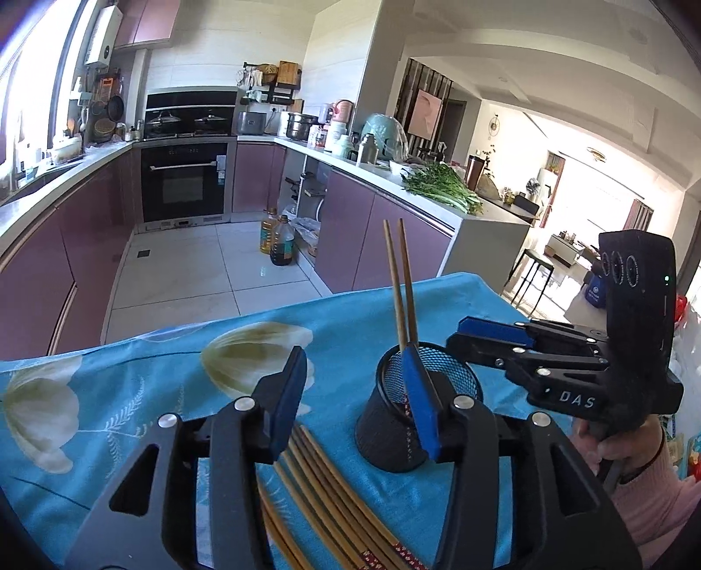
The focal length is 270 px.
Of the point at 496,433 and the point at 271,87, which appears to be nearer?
the point at 496,433

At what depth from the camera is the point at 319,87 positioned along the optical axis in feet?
6.381

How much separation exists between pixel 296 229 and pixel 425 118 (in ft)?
9.789

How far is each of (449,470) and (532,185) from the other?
249.61 inches

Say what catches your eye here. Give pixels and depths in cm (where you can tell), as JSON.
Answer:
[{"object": "stool", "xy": [534, 262]}, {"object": "blue flowered tablecloth", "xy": [132, 373], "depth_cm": 20.0}, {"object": "black mesh cup", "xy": [394, 443]}]

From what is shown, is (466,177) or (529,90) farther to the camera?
(529,90)

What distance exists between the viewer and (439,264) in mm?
831

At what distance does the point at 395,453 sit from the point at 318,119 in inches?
84.97

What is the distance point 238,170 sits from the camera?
2.026m

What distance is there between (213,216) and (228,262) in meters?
0.706

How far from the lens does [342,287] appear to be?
4.620 ft

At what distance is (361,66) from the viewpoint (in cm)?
142.6

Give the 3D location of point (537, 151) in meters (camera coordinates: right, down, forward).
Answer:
(4.126, -2.930, 4.449)

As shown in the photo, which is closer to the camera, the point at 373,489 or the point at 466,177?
the point at 373,489

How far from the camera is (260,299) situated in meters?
1.514

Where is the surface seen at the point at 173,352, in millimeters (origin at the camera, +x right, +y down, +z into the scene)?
(-198, 77, 242)

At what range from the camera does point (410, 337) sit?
0.714ft

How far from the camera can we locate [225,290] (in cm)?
150.9
